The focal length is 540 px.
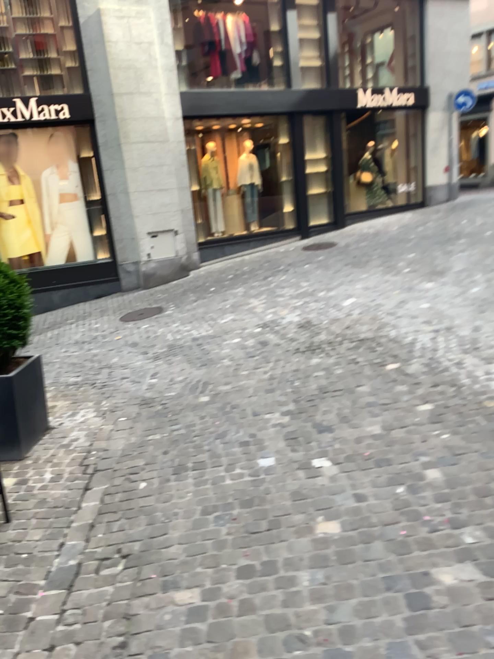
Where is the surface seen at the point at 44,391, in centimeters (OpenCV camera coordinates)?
(-180, 62, 486)

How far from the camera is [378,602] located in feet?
6.48

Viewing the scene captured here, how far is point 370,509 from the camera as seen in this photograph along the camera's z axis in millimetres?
2527

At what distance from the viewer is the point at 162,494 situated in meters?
3.03

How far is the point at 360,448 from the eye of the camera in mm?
3121

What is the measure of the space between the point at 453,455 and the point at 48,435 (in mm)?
2813

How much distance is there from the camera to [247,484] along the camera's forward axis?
9.73 feet

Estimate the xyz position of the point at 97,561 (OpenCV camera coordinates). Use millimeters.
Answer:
(-689, 1112, 2533)

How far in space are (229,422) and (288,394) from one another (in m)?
0.56

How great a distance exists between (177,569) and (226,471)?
0.83 m

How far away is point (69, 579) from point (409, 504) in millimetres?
1577

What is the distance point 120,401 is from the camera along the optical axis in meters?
4.65

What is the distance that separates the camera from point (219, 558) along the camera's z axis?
7.82 feet

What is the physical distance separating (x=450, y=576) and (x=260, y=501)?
101 centimetres

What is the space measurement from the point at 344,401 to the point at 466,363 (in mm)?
1033

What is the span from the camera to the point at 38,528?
2.86m

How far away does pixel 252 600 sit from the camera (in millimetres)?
2102

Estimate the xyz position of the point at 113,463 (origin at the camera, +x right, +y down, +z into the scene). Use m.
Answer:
(-0.86, 0.91, 3.52)
